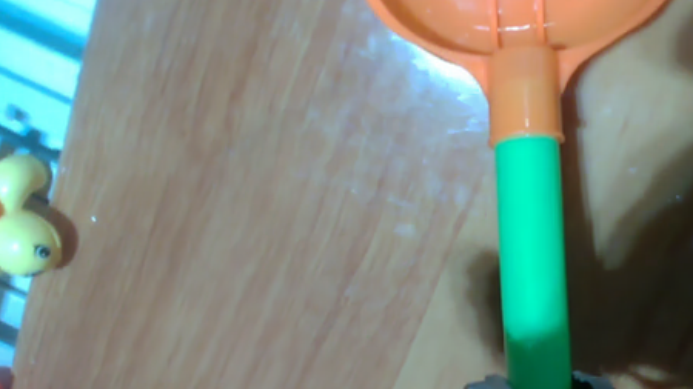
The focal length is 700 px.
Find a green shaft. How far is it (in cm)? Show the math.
Location: (530, 174)
Edge pixels: (502, 291), (565, 288)
Span in the image = sqrt((565 - 502)**2 + (291 - 288)**2) = 63 px
Physical span ~ 1.6 cm
Distance from the camera = focal length * physical span / span in the image = 700 * 1.6 / 63 = 17.8 cm
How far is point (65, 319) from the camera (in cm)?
31.1
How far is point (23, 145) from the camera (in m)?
0.296
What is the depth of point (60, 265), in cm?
30.5
